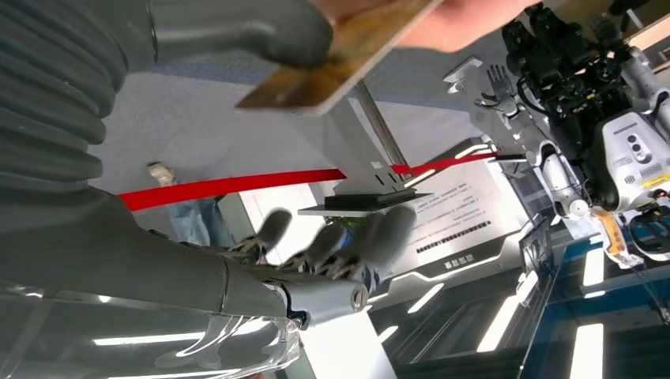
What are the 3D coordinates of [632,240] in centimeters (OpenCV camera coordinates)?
(141.8, 22.3, 159.9)

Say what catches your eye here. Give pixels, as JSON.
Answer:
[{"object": "ID card", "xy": [336, 68]}]

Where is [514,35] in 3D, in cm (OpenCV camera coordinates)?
(94.1, -82.5, 175.5)

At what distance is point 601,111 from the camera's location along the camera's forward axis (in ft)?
5.279

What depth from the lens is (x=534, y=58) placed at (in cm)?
168.7

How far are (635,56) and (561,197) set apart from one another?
812 millimetres

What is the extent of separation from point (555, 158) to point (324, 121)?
111.0 centimetres

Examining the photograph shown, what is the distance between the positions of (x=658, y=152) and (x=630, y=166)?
12.1cm

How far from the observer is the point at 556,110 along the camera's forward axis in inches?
65.16

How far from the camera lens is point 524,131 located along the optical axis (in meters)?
1.662

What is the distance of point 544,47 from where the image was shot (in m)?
1.696

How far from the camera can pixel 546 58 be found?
66.02 inches

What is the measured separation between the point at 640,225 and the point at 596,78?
28.61 inches

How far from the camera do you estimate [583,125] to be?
1.618 metres

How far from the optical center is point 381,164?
133.8 centimetres
